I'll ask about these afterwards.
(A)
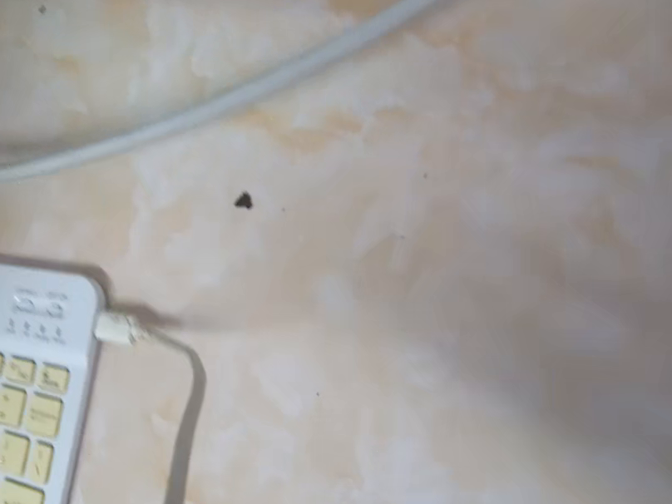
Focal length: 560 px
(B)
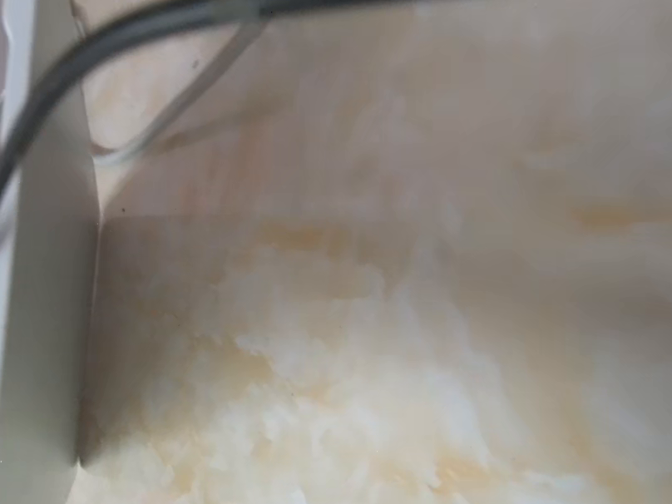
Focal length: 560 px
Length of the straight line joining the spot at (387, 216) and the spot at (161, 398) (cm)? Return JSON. {"estimate_cm": 13.6}
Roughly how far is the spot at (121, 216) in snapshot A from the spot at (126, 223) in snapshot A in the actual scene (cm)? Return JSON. {"estimate_cm": 0.4}
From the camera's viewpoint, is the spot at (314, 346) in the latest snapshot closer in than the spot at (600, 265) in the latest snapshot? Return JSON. {"estimate": false}
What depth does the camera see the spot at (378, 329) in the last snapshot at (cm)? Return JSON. {"estimate_cm": 19.9}
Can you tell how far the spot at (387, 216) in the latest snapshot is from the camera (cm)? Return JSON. {"estimate_cm": 20.8}
